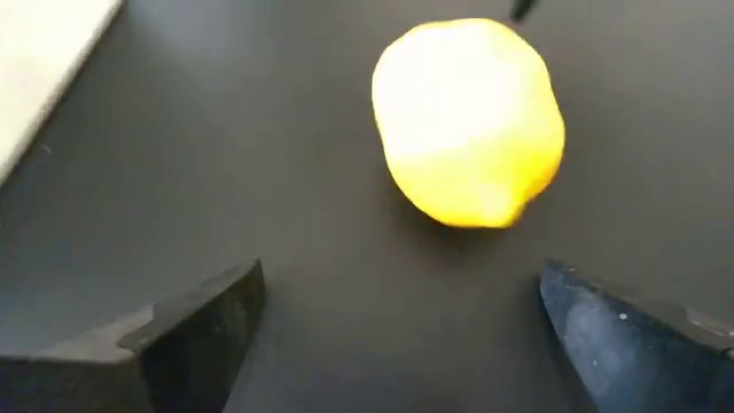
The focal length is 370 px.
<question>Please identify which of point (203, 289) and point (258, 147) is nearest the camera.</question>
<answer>Point (203, 289).</answer>
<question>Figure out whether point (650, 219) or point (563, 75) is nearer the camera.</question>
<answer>Point (650, 219).</answer>
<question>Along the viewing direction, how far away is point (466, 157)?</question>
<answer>3.5 inches.</answer>
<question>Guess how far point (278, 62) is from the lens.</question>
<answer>6.1 inches.</answer>
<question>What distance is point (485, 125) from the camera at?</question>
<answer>3.4 inches.</answer>
